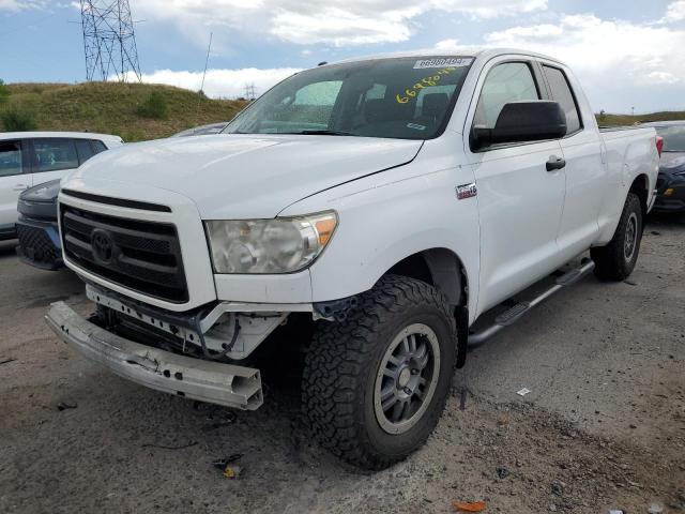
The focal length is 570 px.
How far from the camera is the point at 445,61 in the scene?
334cm

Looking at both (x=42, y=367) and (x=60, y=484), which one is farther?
(x=42, y=367)

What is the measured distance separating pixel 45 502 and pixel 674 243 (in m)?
7.61

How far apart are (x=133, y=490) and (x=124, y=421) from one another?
2.12 ft

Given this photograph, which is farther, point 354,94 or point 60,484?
point 354,94

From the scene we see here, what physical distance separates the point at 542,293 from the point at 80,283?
15.2ft

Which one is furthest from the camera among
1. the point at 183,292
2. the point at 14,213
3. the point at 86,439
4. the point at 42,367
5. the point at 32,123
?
the point at 32,123

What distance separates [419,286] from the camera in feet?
8.25

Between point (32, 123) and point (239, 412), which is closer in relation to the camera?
point (239, 412)

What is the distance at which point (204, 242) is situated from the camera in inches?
85.0

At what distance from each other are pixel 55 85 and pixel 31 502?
66435mm

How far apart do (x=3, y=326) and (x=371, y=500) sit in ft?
12.2

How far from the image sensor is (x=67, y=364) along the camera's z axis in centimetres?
382

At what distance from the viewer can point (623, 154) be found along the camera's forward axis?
4.76m

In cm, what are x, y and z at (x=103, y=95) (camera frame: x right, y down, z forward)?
(-2158, -1453, 5103)

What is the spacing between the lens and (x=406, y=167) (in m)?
2.55

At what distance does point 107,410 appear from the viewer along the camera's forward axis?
320 cm

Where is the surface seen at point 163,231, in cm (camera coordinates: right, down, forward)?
(-71, -10, 224)

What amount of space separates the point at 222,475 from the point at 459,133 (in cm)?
203

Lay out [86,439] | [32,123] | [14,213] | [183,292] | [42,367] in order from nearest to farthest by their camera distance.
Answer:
[183,292]
[86,439]
[42,367]
[14,213]
[32,123]

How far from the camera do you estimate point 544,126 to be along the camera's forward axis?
2.88 metres

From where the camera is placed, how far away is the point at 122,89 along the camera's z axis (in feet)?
174

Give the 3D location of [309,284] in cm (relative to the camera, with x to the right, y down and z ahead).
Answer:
(-12, 10, 211)
